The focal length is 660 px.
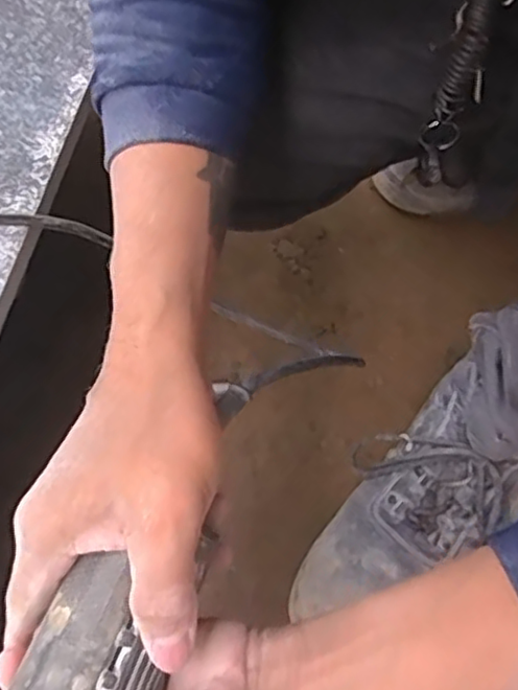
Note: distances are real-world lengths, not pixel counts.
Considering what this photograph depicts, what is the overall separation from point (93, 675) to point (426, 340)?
0.44m

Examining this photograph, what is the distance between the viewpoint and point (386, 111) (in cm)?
39.5

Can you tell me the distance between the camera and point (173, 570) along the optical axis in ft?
0.82

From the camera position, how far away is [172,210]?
287mm

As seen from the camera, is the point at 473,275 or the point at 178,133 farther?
the point at 473,275

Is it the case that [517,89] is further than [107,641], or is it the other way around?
[517,89]

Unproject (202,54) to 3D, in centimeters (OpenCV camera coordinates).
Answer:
(-2.6, -13.2, 29.5)

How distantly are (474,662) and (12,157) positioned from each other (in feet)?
1.19

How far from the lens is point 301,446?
1.897 feet

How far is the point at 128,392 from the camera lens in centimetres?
26.6

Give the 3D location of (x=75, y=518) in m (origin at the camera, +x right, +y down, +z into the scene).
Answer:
(-0.069, 0.065, 0.258)

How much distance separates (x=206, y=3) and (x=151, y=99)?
0.05 metres

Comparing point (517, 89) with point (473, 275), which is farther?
point (473, 275)

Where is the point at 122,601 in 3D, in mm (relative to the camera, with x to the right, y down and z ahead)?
(-51, 96, 260)

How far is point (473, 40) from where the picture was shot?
384 millimetres

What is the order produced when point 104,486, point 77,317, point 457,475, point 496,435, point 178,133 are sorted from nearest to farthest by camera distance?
point 104,486, point 178,133, point 496,435, point 457,475, point 77,317

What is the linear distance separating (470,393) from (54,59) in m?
0.36

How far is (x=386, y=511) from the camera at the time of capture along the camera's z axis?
481mm

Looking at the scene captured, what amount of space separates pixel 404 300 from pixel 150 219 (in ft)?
1.32

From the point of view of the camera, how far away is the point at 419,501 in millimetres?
473

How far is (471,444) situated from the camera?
0.43 m

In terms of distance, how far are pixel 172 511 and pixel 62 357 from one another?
1.237 ft

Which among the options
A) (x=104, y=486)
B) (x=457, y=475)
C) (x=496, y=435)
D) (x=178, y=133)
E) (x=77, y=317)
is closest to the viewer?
(x=104, y=486)
